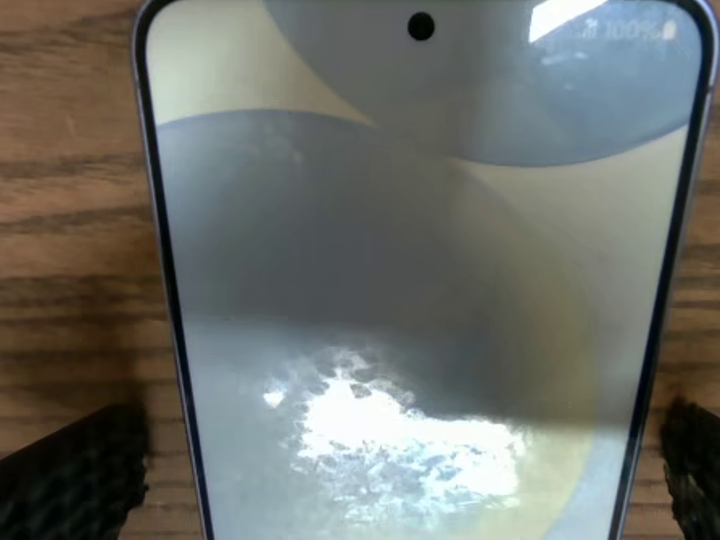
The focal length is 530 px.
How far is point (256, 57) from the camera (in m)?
0.068
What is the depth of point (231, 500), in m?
0.093
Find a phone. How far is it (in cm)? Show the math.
Pixel: (426, 137)
Edges: (161, 260), (675, 260)
Apparent size = 675 - 161 = 514 px
Actual size ≈ 7.8 cm
Depth = focal length × actual size / apparent size = 530 × 7.8 / 514 = 8.0 cm
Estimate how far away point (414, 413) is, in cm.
8.9
